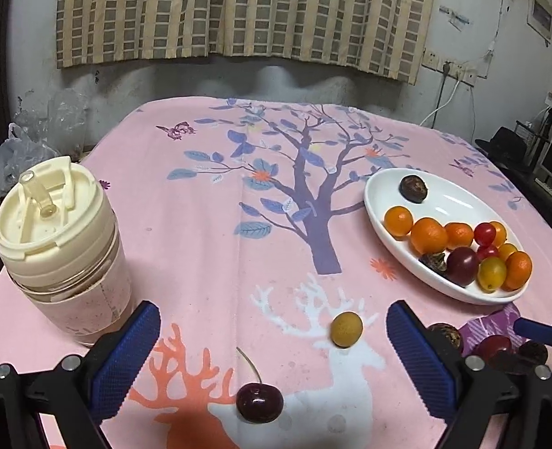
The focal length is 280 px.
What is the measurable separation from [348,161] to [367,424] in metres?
0.39

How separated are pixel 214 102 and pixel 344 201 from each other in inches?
15.92

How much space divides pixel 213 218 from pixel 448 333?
0.26 metres

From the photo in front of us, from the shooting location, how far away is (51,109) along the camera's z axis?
74.6 centimetres

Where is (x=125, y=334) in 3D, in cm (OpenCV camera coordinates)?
(-4.9, 3.6, 7.8)

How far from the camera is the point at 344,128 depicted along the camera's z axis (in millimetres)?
556

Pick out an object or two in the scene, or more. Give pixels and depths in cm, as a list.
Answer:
- cream-lidded cup (62, 250): 10.9 cm
- dark cherry (259, 402): 14.3 cm
- yellow-brown round fruit (346, 329): 19.7 cm
- white oval plate (377, 195): 34.7 cm
- pink deer-print cloth (231, 209): 31.4 cm

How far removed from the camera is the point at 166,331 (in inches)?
7.53

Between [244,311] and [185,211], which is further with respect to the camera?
[185,211]

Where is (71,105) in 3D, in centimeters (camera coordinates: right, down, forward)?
(-79.7, -46.9, 81.5)

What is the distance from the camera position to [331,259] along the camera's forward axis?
10.82 inches

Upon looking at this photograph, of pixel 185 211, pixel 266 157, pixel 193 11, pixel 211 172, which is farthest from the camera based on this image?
pixel 193 11

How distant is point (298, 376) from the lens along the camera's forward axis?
18.0 centimetres

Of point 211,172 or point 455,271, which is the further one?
point 211,172

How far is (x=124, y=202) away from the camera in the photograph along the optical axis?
11.59 inches

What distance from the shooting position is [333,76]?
989mm

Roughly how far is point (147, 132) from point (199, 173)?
16.8 cm

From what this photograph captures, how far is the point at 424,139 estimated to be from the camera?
2.048 ft
